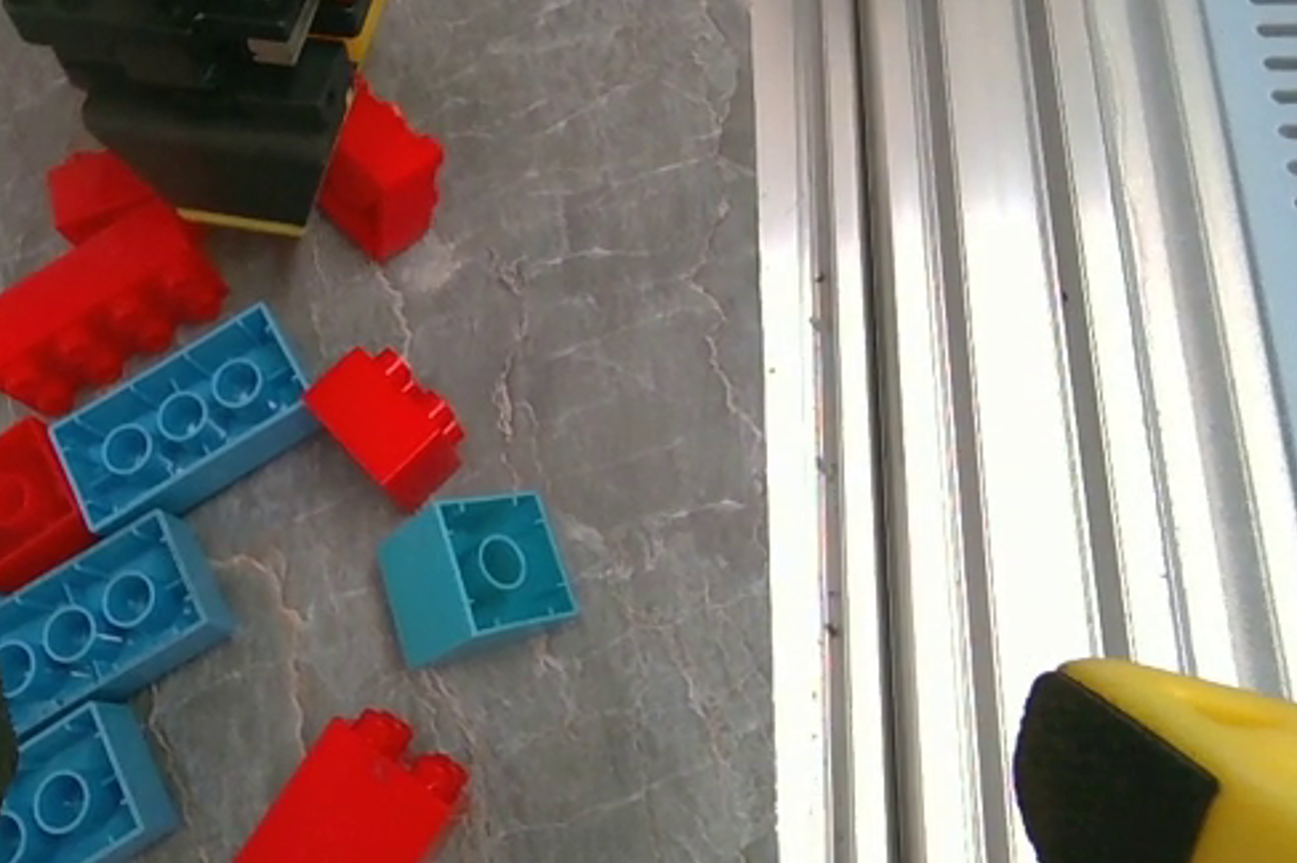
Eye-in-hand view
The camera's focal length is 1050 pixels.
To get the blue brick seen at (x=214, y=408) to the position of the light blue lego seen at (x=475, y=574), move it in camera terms 0.067 metres to the right, 0.035 metres down and 0.028 metres back.
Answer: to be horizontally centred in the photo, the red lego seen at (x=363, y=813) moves right.
